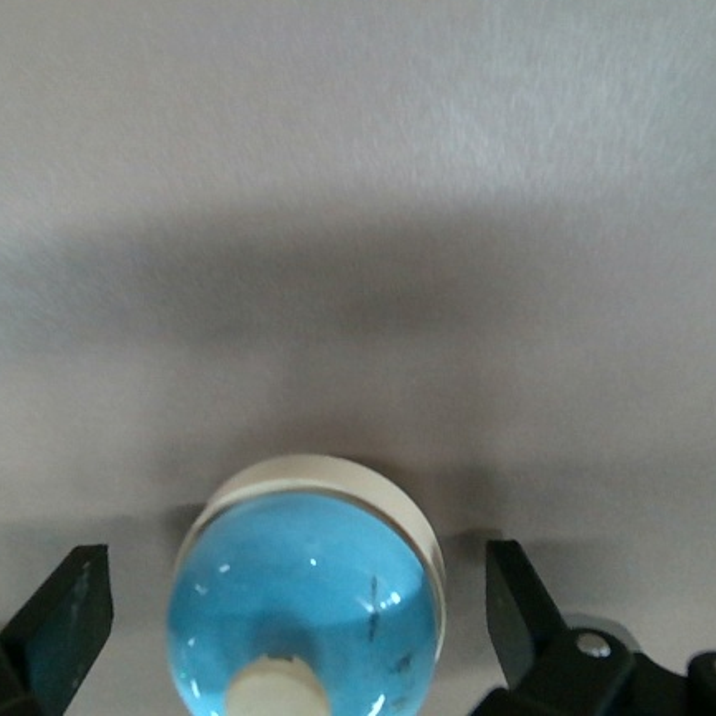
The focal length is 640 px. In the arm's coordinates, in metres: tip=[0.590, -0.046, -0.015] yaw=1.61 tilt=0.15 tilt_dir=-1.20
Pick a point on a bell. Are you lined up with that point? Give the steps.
Bell: at (303, 592)
Going straight down, the gripper lands at: (297, 554)
Gap right in the picture ≈ 0.010 m
Gap up in the picture ≈ 0.015 m (measured in the arm's xy plane; from this camera angle, the point appears below the landing spot)
Picture right, in the arm's axes = (cos(yaw), sin(yaw)) = (cos(1.61), sin(1.61)) = (-0.039, 0.999)
Picture up, in the arm's axes = (-sin(yaw), cos(yaw)) = (-0.999, -0.039)
Move = gap right × picture right + gap up × picture up = 0.010 × (-0.039, 0.999) + 0.015 × (-0.999, -0.039) = (-0.015, 0.009) m
Target = tip + move = (0.590, -0.046) + (-0.015, 0.009) = (0.575, -0.037) m
Distance to move = √((-0.015)² + 0.009²) = 0.017 m
Lined up (within 0.02 m)? 0.017 < 0.02, so yes
